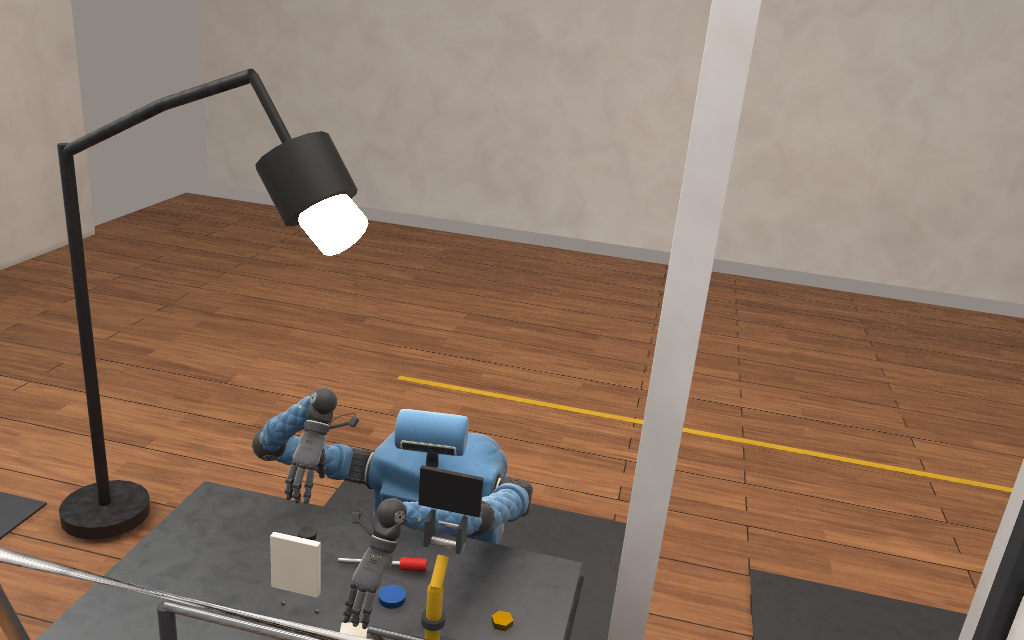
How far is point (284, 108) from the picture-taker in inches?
341.12

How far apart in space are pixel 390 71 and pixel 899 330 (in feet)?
17.05

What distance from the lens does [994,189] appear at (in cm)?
743.0

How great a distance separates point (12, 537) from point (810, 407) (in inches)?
173.13

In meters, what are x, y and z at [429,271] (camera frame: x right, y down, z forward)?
(-0.697, -0.410, 7.149)

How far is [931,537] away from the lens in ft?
13.60

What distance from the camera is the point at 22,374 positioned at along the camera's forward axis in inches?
192.24

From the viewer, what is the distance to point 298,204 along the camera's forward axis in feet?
8.57

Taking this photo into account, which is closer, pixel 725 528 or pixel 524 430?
pixel 725 528

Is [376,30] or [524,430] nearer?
[524,430]

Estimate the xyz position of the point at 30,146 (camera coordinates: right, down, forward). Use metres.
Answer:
(-3.659, -1.319, 6.433)

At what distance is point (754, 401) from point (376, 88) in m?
5.01

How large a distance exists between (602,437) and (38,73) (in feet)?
16.62

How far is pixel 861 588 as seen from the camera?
3.73 meters

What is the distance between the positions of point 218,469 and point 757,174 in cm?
562.7

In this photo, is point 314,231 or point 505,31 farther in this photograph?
point 505,31

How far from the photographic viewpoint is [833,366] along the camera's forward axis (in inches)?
236.52

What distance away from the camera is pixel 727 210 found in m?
8.02

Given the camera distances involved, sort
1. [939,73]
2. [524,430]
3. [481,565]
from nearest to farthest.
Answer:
[481,565], [524,430], [939,73]

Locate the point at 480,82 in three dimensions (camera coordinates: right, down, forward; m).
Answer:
(-0.302, -2.278, 8.119)

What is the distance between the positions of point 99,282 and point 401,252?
2457 mm

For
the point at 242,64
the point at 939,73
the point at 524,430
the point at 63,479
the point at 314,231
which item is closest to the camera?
the point at 314,231

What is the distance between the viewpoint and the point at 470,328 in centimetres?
608.2
